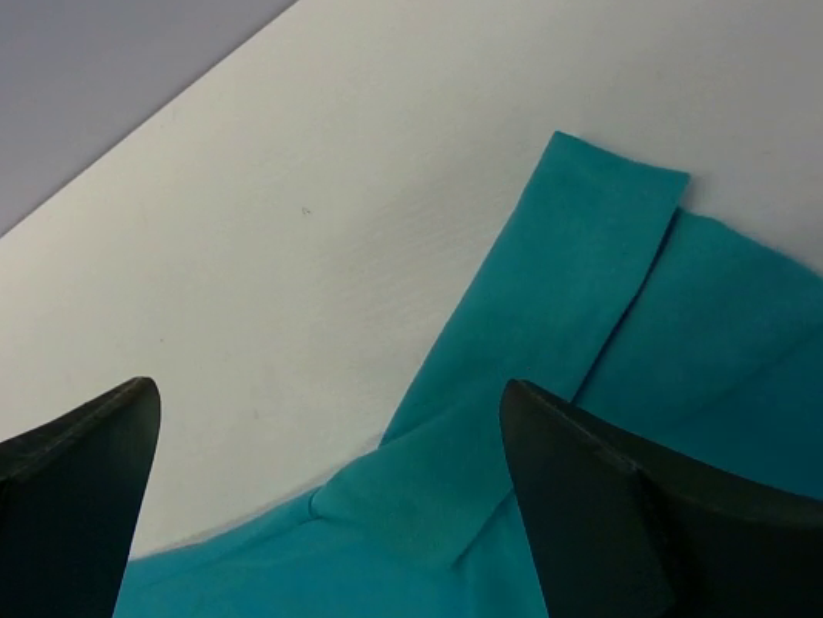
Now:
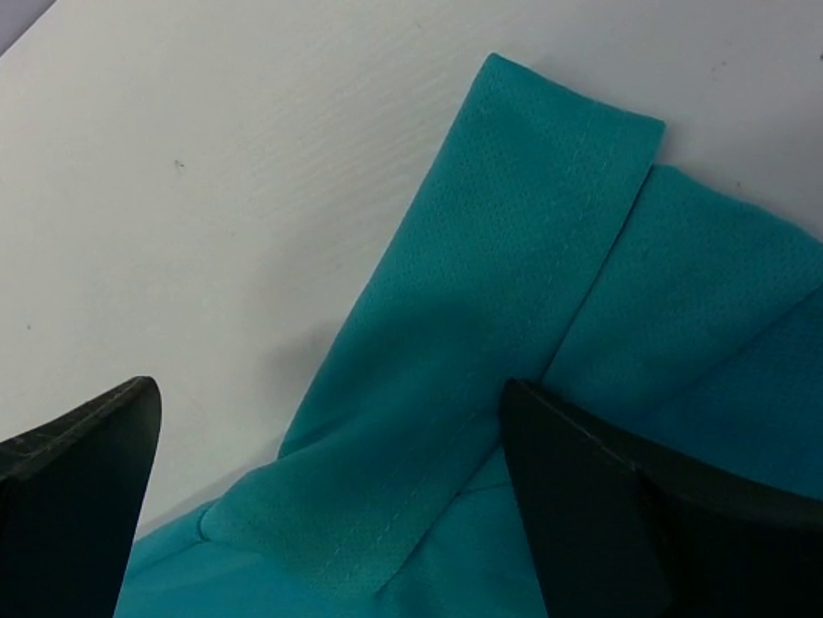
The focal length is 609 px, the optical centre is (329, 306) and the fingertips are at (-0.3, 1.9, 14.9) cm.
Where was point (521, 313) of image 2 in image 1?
[569, 333]
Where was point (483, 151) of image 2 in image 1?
[548, 201]
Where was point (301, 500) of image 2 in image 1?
[394, 481]
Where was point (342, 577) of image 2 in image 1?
[426, 548]
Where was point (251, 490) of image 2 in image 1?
[355, 473]
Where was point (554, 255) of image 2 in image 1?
[598, 283]
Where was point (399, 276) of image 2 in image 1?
[482, 301]
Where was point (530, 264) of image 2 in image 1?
[580, 291]
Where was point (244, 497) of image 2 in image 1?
[348, 479]
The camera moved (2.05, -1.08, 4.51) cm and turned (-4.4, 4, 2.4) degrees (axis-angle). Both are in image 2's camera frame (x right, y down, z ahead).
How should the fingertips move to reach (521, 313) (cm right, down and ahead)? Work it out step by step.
Match in image 1: (569, 333)
Lens distortion: small
With the camera's turn undone = (569, 333) rotated by (4.4, -4, -2.4) degrees = (521, 277)
Parallax in y = 277 - 313 = -36 px
Pixels from centre = 277 - 306 = -29 px
Depth = (focal length · move down - pixels from centre · move ahead) / parallax = (609 · (-1.08) - (-29) · 4.51) / (-36) = (-657.72 - (-130.79)) / (-36) = -526.93 / (-36) = 14.6 cm
Right of the camera = (x - centre x) · depth / focal length = (521 - 329) · 14.6 / 609 = 4.6 cm
Down from the camera = (y - centre y) · depth / focal length = (313 - 306) · 14.6 / 609 = 0.2 cm
Offset = (right, down, depth) - fingertips = (4.6, 0.2, 14.6) - (-0.3, 1.9, 14.9) = (4.9, -1.7, -0.3) cm
Would the fingertips close on that exact spot? maybe
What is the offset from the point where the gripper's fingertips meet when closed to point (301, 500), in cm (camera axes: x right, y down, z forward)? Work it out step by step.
Match in image 1: (394, 481)
Lens distortion: small
With the camera's turn undone = (394, 481) rotated by (4.4, -4, -2.4) degrees = (357, 429)
Parallax in y = 429 - 500 = -71 px
Pixels from centre = 429 - 306 = 123 px
Depth = (focal length · move down - pixels from centre · move ahead) / parallax = (609 · (-1.08) - 123 · 4.51) / (-71) = (-657.72 - 554.73) / (-71) = -1212.45 / (-71) = 17.1 cm
Right of the camera = (x - centre x) · depth / focal length = (301 - 329) · 17.1 / 609 = -0.8 cm
Down from the camera = (y - centre y) · depth / focal length = (500 - 306) · 17.1 / 609 = 5.4 cm
Offset = (right, down, depth) - fingertips = (-0.8, 5.4, 17.1) - (-0.3, 1.9, 14.9) = (-0.5, 3.5, 2.2) cm
Would the fingertips close on that exact spot? no
